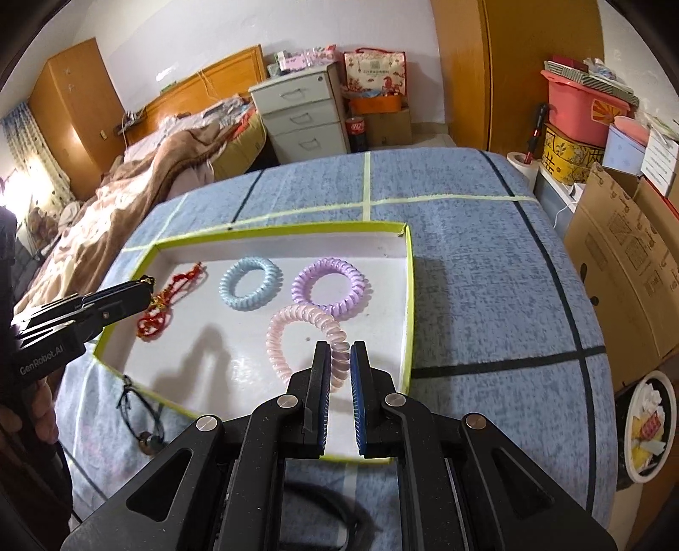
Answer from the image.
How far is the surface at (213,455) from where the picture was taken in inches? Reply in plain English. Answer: Looks like 2.0 inches.
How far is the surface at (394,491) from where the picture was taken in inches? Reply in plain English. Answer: Looks like 4.1 inches.
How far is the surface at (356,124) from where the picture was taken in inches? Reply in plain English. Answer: Looks like 48.4 inches.
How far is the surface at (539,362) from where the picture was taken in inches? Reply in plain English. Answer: Looks like 4.8 inches.
